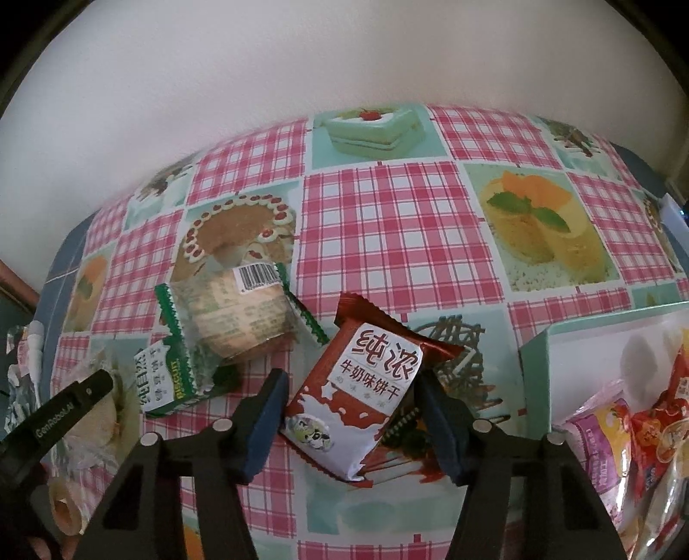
what depth is the spot at (185, 414) at
A. 13.4 cm
B. 3.5 cm
C. 8.6 cm
D. 5.5 cm
A
I want the one farther from the camera, the spot at (482, 200) or the spot at (561, 312).
A. the spot at (482, 200)
B. the spot at (561, 312)
A
depth check: the spot at (429, 117) vs the spot at (536, 319), which is farther
A. the spot at (536, 319)
B. the spot at (429, 117)
B
Depth estimate for the spot at (349, 367), please.
A. 10.5 cm
B. 5.2 cm
A
Any idea how far the spot at (429, 117) is from the spot at (561, 312)?
A. 20.7 cm
B. 31.0 cm
A
